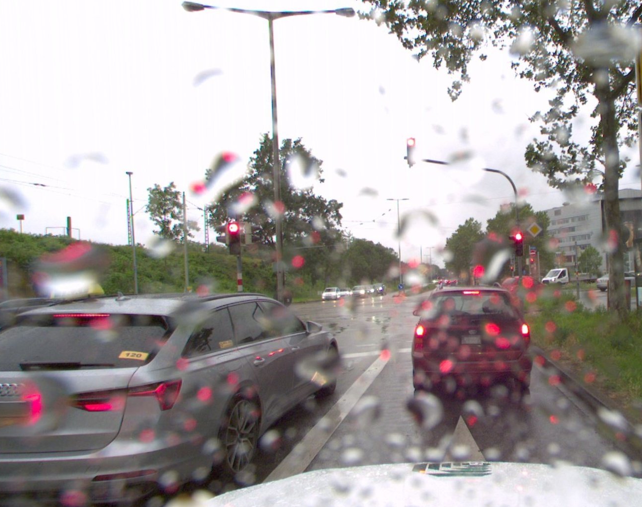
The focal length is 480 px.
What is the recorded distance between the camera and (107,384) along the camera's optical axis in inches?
130

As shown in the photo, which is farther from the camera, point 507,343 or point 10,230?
point 10,230

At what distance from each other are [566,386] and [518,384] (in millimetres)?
1314

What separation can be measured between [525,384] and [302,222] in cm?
5723

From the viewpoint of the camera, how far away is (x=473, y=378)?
576 cm

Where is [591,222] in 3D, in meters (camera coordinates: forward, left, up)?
(6.38, -3.99, 0.48)

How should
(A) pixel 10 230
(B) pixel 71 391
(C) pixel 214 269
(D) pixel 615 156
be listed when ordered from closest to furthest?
(B) pixel 71 391 < (D) pixel 615 156 < (A) pixel 10 230 < (C) pixel 214 269

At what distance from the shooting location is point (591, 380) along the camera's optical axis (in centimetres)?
582

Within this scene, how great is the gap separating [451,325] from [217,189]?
203 feet

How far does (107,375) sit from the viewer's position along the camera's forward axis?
3302mm

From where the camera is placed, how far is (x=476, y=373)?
227 inches

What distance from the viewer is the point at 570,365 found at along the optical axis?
6869 mm

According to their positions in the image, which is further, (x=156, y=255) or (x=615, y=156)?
(x=156, y=255)

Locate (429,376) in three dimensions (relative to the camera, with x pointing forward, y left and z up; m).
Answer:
(6.25, -1.47, -1.64)

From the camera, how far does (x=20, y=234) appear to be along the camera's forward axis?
135ft

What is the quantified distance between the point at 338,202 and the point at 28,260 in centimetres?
3934

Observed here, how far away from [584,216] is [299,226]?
56303 millimetres

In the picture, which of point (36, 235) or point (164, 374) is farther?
point (36, 235)

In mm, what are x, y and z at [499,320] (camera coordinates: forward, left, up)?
(5777, -2301, -847)

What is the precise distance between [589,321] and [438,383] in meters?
6.18

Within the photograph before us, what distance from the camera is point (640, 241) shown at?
6024 millimetres

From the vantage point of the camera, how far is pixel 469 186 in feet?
52.8

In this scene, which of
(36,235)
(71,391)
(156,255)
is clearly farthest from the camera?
(156,255)
